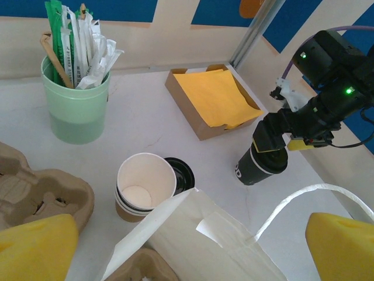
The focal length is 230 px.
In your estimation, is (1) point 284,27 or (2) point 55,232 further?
(1) point 284,27

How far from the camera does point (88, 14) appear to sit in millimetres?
348

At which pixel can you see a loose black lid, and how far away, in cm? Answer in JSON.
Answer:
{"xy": [182, 174], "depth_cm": 47.9}

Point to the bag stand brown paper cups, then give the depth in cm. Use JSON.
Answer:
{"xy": [143, 187], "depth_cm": 43.7}

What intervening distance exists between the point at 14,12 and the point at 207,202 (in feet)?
1.641

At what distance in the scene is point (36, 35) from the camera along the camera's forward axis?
0.475 metres

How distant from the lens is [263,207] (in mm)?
547

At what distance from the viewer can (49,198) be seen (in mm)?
361

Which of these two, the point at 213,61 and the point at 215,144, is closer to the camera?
the point at 215,144

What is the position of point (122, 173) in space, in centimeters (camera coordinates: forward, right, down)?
(36.1, -10.2, 5.2)

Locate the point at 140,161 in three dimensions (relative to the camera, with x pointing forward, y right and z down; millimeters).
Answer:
(376, -77, 36)

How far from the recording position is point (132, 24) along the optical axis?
0.567 metres

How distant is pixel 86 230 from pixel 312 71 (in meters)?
0.451

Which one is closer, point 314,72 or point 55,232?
point 55,232

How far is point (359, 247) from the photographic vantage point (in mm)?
66

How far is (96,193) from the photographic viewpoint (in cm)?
42.9

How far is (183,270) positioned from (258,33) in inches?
30.37

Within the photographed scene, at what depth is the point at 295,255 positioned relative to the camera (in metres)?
0.507

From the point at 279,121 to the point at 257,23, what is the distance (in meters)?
0.520
